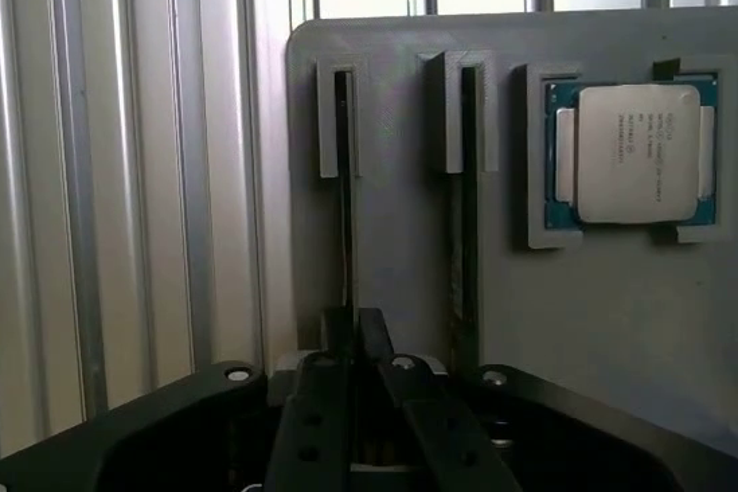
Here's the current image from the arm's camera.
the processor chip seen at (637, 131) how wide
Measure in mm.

37 mm

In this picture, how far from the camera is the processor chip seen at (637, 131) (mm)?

159 mm

